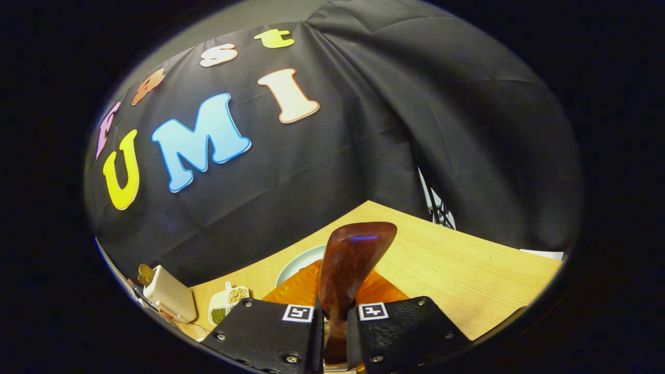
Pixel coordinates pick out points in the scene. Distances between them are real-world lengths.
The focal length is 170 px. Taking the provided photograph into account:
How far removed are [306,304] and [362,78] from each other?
2.685 feet

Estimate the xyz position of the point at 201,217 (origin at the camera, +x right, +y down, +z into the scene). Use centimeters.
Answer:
(-44.5, 10.5, 42.7)

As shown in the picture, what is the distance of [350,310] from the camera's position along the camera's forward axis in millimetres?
67

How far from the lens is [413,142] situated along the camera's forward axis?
1.896ft

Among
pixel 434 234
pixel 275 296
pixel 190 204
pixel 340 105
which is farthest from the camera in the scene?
pixel 340 105

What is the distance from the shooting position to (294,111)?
0.539 metres

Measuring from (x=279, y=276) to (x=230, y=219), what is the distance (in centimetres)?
30.2

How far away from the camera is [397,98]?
523mm

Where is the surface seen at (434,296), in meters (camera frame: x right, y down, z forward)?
(0.151, 0.182, 0.165)

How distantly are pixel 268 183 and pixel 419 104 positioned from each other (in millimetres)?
628

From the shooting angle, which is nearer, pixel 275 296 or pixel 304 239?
pixel 275 296

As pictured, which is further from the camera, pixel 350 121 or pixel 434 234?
pixel 350 121

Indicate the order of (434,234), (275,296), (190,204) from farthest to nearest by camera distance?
(190,204) → (434,234) → (275,296)

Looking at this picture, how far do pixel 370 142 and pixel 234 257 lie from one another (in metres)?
0.714

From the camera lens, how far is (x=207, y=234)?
43.6 cm

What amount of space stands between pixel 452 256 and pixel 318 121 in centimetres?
61.5

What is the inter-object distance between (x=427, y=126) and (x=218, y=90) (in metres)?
0.810

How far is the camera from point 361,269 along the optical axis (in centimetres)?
6.3

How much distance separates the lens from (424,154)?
55.5 cm

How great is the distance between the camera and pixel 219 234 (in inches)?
17.99

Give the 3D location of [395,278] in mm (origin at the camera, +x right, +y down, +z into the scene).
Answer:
(106, 172, 234)

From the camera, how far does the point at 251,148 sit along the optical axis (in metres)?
0.494

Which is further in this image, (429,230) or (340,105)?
(340,105)
